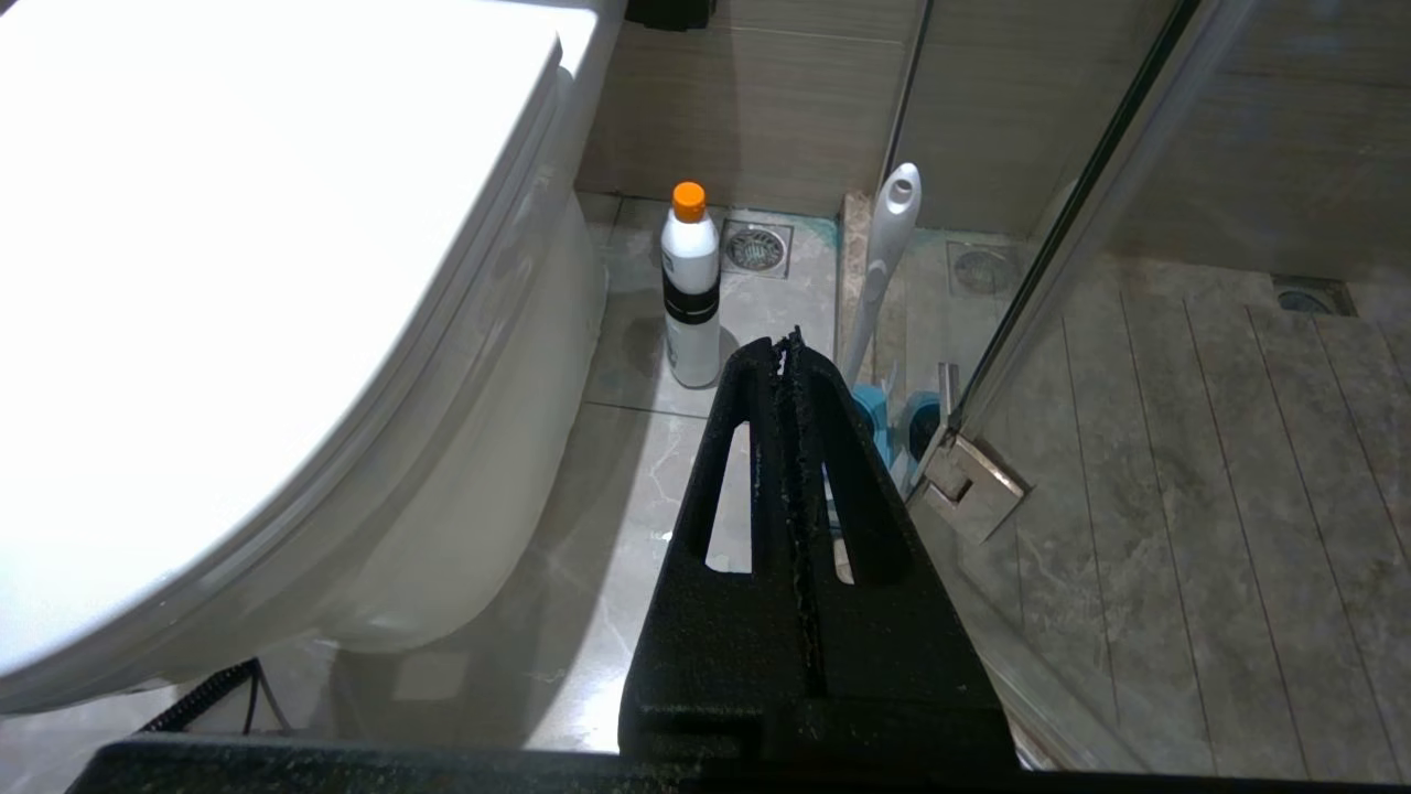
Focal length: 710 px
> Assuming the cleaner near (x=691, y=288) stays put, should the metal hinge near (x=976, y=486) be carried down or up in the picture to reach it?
Up
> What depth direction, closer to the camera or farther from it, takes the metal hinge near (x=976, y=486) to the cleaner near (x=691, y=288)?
Farther
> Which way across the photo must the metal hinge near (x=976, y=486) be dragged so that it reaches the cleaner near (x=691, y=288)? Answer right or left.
Left
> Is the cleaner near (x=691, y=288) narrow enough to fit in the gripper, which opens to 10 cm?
Yes
